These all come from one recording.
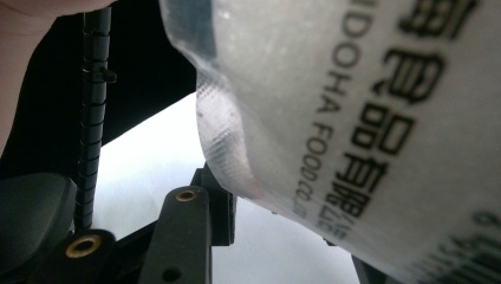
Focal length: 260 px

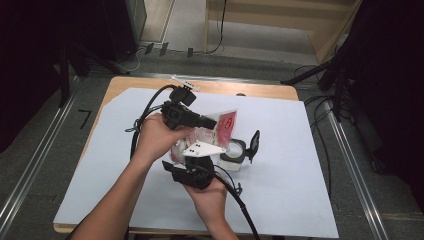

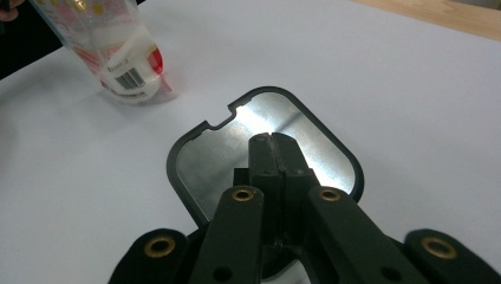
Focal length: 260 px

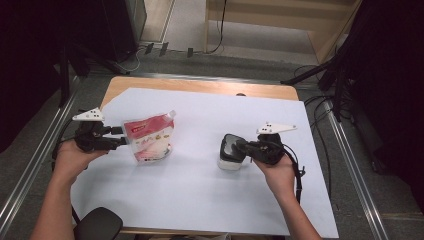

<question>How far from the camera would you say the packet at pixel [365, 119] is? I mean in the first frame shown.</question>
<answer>4.1 cm.</answer>
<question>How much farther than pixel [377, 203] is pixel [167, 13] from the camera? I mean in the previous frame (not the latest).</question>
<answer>25.1 cm.</answer>
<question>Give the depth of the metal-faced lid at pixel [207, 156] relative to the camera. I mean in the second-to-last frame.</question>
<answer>24.4 cm.</answer>
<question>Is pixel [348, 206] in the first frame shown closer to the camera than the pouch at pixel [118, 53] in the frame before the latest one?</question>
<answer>Yes.</answer>
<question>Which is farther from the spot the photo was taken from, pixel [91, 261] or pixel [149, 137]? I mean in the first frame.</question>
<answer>Pixel [149, 137].</answer>
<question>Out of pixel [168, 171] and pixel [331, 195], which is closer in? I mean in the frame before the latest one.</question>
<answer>Pixel [331, 195].</answer>
